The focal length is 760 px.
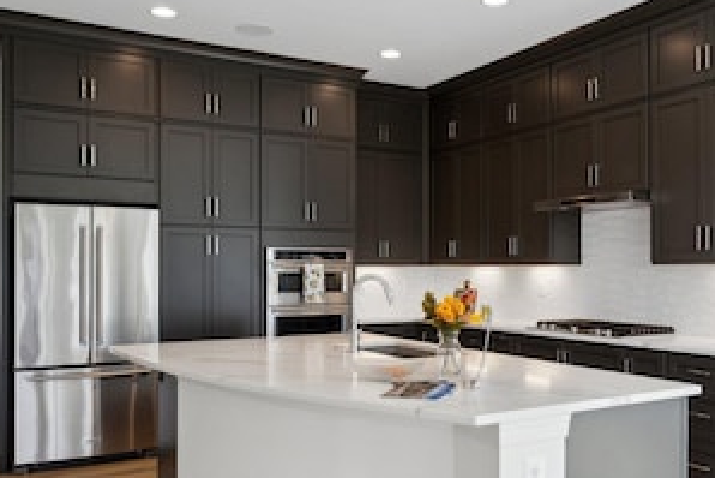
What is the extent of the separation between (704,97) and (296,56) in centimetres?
299

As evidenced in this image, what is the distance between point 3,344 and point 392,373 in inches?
123

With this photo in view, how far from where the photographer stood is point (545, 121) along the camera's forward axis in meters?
5.47

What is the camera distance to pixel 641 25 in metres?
4.61

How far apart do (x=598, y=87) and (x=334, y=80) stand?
215 centimetres

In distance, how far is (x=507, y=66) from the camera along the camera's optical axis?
583 cm

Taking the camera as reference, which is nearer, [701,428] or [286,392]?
[286,392]

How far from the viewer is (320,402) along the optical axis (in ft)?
8.24

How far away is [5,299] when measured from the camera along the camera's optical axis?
5.01 metres

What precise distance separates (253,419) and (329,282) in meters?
2.92

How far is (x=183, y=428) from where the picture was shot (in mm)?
3676

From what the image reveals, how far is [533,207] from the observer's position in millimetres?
5556

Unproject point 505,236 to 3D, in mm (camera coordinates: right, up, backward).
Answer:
(1180, 15, -5913)

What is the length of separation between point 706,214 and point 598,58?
1.38 metres

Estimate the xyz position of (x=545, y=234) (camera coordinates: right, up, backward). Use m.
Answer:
(1.41, 0.03, -5.54)

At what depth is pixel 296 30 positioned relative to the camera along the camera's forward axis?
5.23 meters

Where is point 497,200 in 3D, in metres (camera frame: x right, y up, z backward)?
(1.14, 0.30, -6.00)

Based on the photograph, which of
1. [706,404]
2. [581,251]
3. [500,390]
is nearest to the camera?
[500,390]

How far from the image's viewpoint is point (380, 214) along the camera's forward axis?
665 centimetres

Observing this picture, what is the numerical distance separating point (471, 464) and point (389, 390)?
0.39 metres

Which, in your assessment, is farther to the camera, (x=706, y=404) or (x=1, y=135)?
(x=1, y=135)

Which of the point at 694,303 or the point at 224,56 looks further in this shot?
the point at 224,56

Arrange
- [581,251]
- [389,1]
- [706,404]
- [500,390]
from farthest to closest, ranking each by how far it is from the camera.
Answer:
[581,251], [389,1], [706,404], [500,390]
